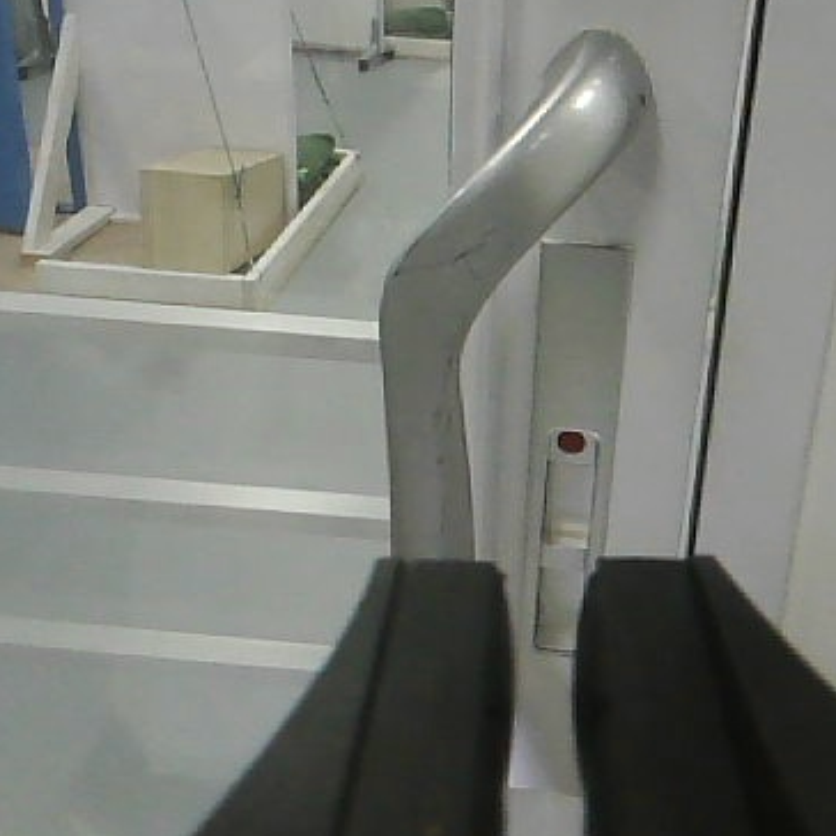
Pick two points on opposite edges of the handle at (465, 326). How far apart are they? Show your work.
Real size ≈ 14.4 cm
Opposite edges: (390, 522), (576, 38)
Apparent size = √((576 − 390)² + (522 − 38)²) = 519 px
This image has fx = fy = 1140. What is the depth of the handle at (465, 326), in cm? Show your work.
Depth = focal length × real size ÷ apparent size = 1140 × 14.4 ÷ 519 = 31.6 cm
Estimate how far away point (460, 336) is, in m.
0.294
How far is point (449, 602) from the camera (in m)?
0.100
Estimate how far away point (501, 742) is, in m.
0.089
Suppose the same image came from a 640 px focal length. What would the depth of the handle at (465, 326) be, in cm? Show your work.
Depth = focal length × real size ÷ apparent size = 640 × 14.4 ÷ 519 = 17.8 cm
